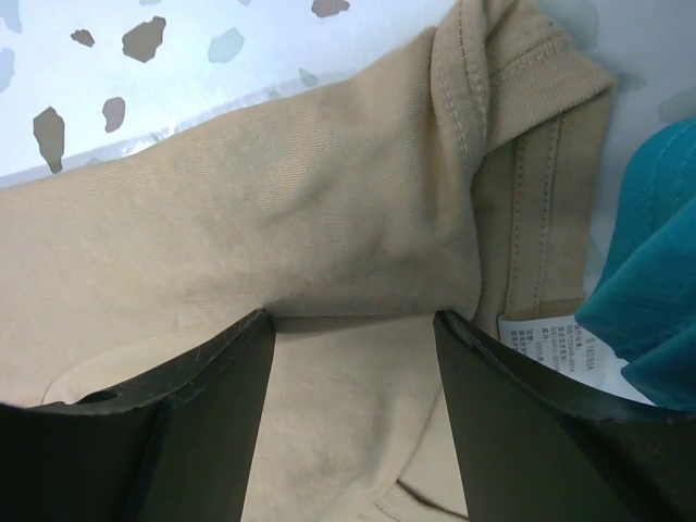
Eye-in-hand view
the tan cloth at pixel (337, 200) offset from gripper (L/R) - Left: 0.005 metres.
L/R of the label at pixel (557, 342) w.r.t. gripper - Right.
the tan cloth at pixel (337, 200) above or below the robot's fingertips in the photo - Above.
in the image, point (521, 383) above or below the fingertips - Below.
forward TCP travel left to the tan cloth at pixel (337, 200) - 0.026 metres.
